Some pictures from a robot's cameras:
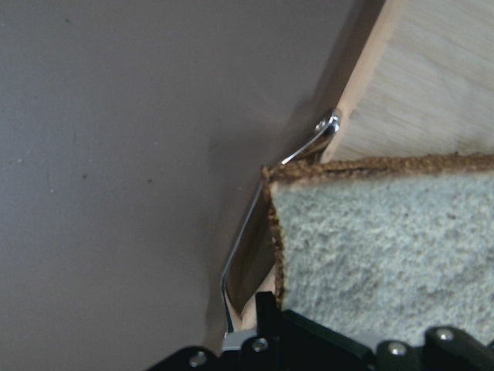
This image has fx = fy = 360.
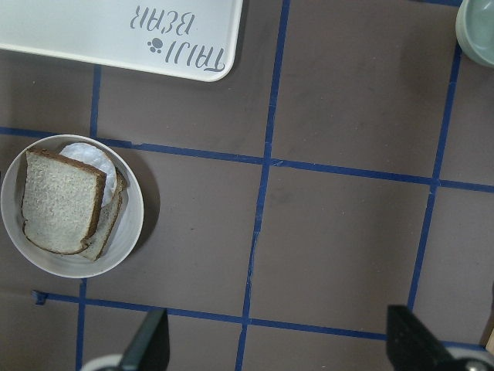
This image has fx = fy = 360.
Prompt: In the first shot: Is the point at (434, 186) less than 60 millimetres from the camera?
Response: No.

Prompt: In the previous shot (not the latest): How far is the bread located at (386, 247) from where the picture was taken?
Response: Around 135 millimetres.

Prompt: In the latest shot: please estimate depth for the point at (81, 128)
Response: Around 501 millimetres.

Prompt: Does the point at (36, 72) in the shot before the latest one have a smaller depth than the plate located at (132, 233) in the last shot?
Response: Yes.

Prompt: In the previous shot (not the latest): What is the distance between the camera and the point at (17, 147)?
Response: Around 141 millimetres.

